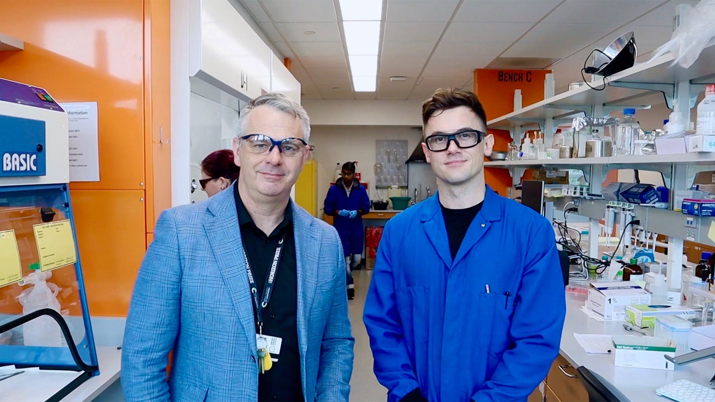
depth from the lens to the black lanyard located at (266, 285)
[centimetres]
97.9 centimetres.
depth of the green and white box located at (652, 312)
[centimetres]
145.4 centimetres.
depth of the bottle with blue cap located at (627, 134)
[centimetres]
185.0 centimetres.
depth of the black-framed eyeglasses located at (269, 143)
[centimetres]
97.4 centimetres.
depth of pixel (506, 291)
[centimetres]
105.1 centimetres.
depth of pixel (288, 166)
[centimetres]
97.8 centimetres.
